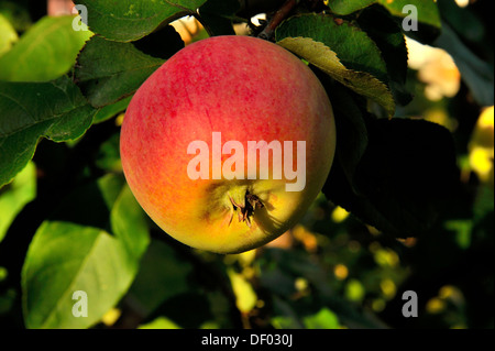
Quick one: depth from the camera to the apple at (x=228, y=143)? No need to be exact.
23 centimeters

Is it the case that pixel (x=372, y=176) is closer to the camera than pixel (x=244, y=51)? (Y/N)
N

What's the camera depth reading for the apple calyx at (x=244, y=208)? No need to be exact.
24 centimeters

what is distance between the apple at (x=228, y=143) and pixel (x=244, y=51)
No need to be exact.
3 centimeters

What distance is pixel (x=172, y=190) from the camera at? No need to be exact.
24 centimeters

